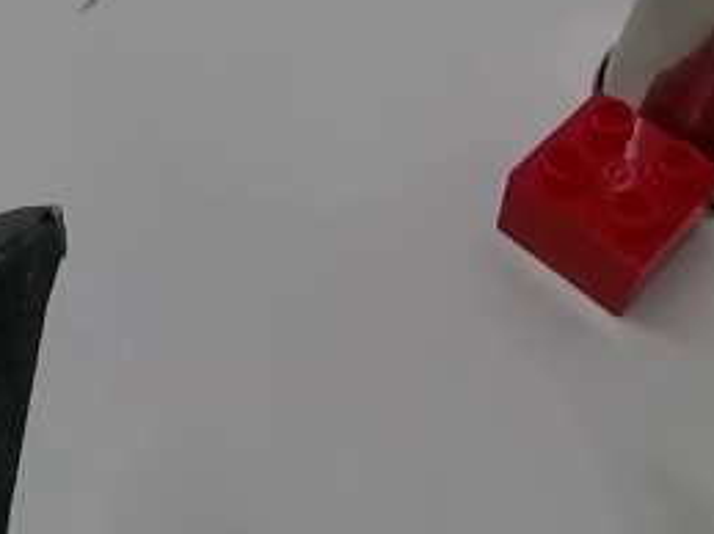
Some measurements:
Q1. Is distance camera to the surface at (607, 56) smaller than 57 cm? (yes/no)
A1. yes

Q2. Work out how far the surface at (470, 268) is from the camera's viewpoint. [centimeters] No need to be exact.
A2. 22

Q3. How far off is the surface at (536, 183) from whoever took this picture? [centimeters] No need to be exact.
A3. 20

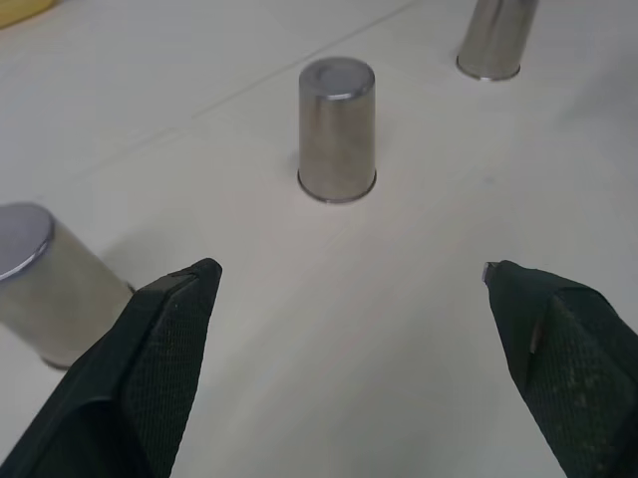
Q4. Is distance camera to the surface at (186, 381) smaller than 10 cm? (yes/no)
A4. yes

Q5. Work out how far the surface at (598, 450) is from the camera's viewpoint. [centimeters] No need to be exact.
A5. 6

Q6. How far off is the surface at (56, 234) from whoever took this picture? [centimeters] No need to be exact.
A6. 17

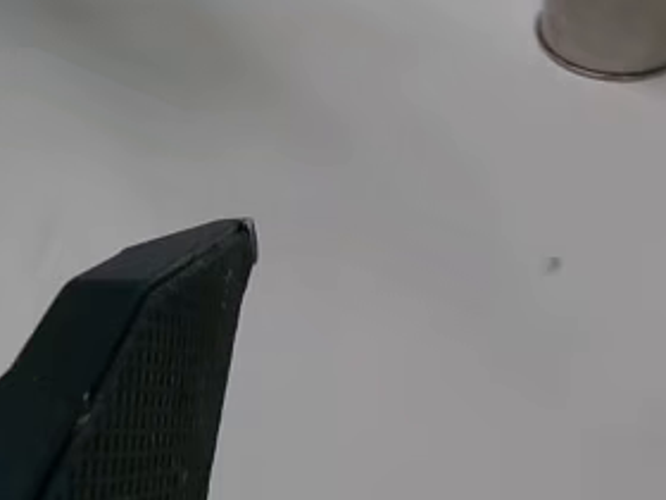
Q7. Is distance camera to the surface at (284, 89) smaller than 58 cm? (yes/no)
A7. yes

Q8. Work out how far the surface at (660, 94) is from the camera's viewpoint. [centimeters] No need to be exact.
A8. 29

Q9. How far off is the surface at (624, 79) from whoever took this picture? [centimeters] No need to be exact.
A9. 30

